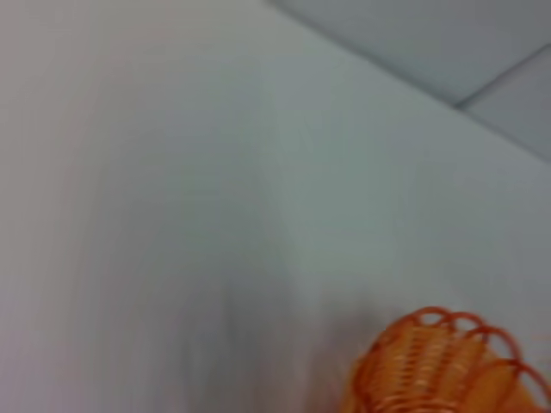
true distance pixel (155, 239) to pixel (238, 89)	11.8 cm
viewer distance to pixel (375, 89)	41.1 cm
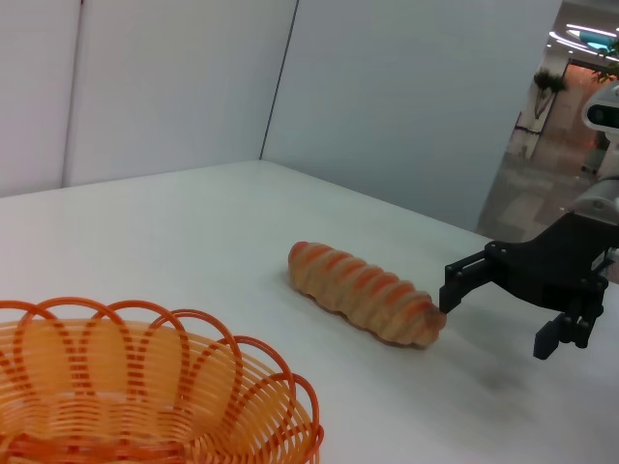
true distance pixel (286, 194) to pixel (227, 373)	46.6 cm
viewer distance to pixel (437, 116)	85.8 cm
